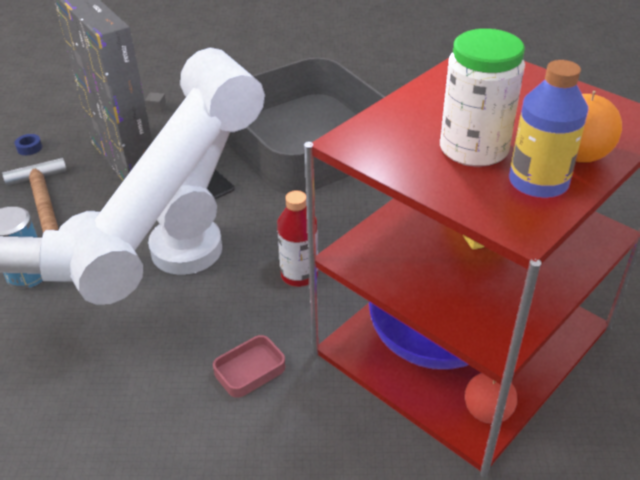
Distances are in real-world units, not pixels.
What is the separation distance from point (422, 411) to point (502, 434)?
0.106 metres

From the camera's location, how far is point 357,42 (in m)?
1.800

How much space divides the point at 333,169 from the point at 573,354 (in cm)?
54.1

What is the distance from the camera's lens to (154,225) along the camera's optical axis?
130.1 cm

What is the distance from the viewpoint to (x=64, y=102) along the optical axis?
1614 millimetres

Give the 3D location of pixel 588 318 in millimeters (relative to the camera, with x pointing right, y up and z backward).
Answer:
(398, -116, -1105)

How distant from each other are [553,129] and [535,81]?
251mm

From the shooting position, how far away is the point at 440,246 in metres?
0.969

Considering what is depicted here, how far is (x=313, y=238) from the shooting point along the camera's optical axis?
927 millimetres

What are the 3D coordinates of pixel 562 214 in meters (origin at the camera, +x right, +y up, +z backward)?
(0.241, 0.025, -0.740)

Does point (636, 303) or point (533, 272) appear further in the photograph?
point (636, 303)

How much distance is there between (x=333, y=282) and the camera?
46.79 inches

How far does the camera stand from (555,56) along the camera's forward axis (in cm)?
173.2

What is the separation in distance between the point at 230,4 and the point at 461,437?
4.614ft

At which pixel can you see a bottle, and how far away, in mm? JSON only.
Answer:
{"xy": [549, 132], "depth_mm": 711}

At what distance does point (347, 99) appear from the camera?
156.1 centimetres

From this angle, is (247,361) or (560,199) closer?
(560,199)

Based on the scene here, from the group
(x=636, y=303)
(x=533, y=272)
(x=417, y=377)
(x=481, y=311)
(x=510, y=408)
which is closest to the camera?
(x=533, y=272)
